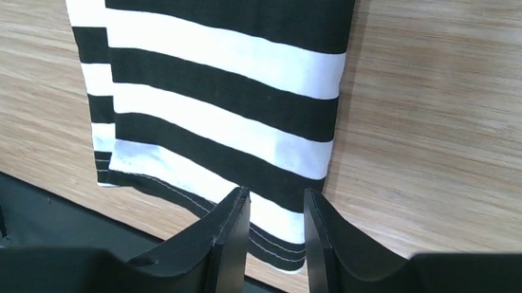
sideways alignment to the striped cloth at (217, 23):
left by 2.4 centimeters
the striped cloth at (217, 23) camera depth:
15.7 centimeters
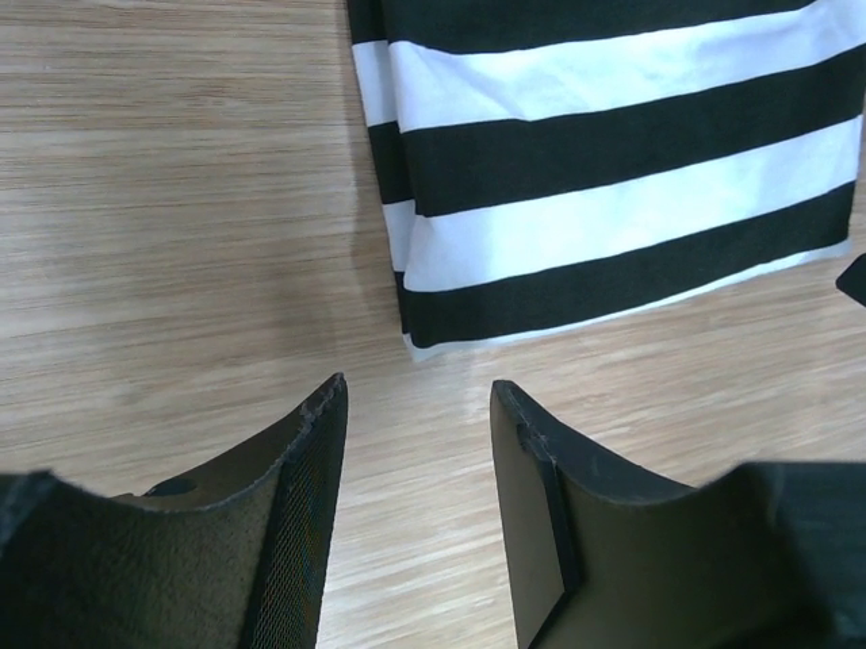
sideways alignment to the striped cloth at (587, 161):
right by 4.4 centimeters
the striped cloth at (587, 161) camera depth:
13.8 centimeters
